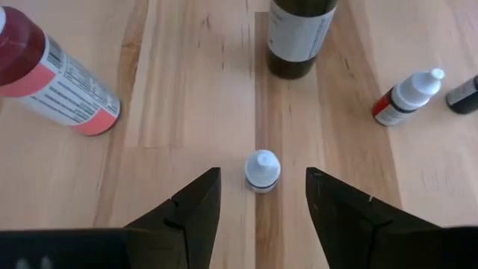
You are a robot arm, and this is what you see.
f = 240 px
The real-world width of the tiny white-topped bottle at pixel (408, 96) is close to 17 mm.
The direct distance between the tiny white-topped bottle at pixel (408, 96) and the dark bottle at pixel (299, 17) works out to 72 mm.
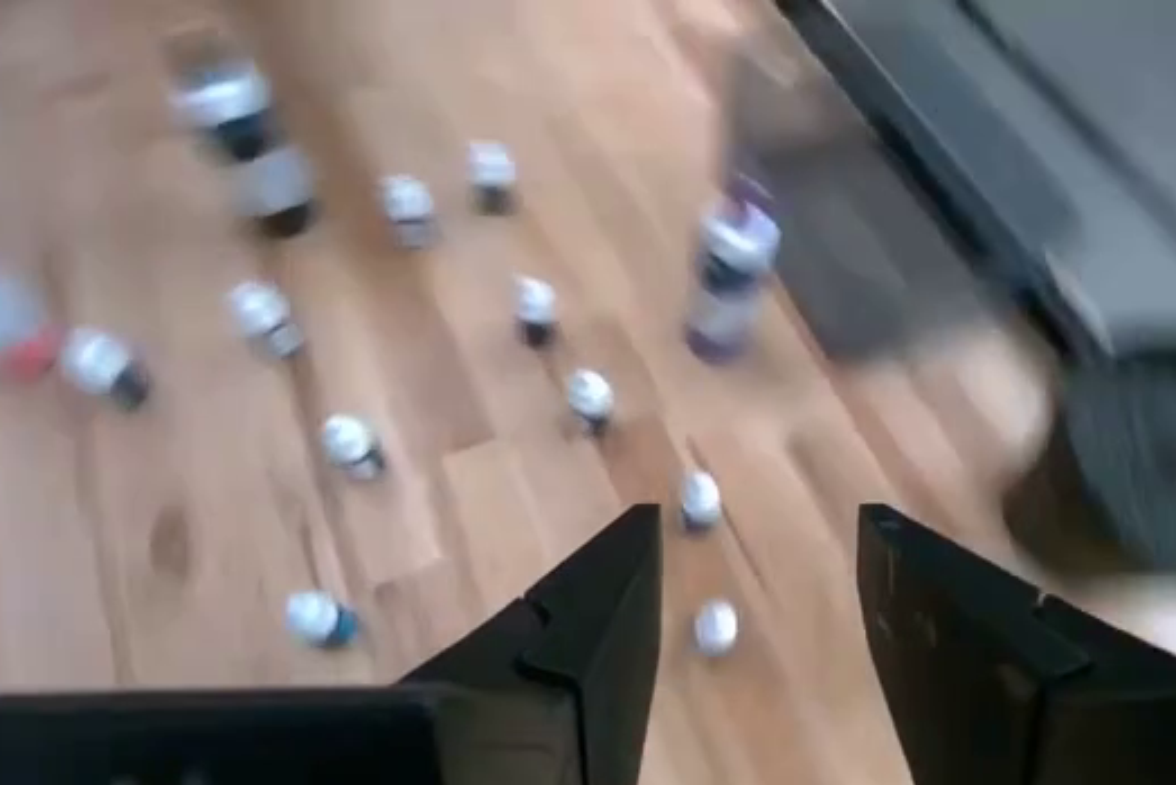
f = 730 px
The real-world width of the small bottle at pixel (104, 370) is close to 27 mm.
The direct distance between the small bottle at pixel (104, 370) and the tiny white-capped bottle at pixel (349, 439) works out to 125 mm.
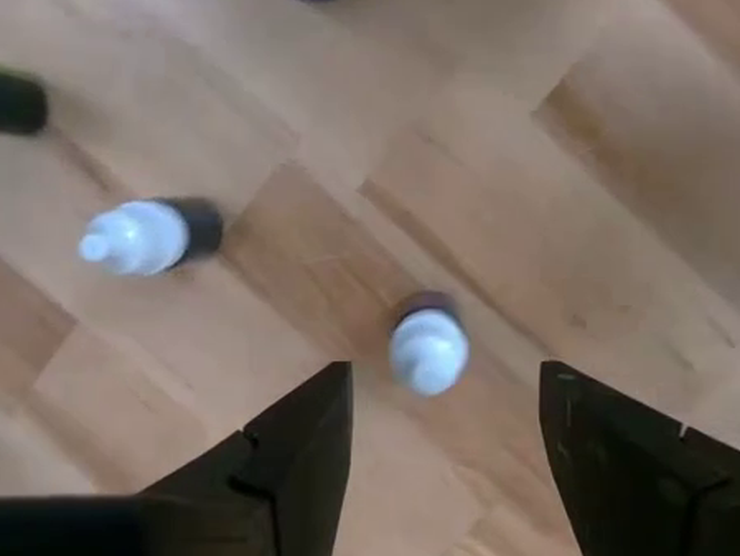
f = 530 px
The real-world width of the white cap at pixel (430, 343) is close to 19 mm.
